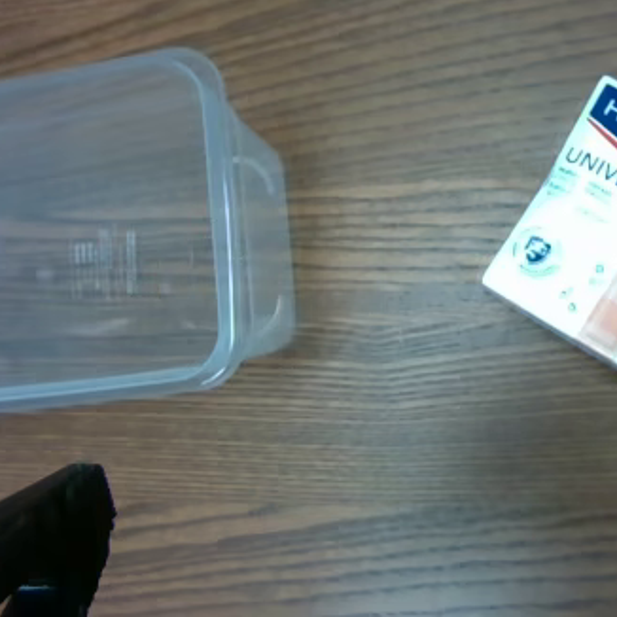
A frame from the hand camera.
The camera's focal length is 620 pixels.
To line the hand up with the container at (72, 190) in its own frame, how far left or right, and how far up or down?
18.9 cm to the left, 3.2 cm down

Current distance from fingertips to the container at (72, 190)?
Roughly 33.2 cm

